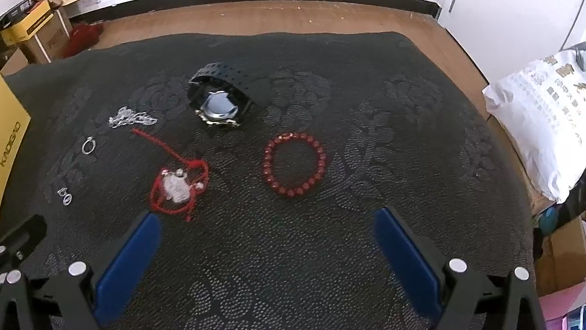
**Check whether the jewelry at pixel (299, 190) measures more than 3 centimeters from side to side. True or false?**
true

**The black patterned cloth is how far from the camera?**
I'd say 17.4 centimeters.

